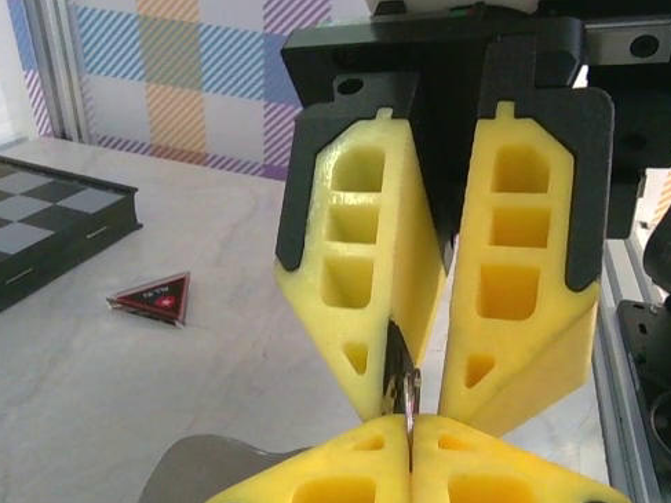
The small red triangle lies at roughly 42.8 cm from the camera.
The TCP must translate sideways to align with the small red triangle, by 19.5 cm left.
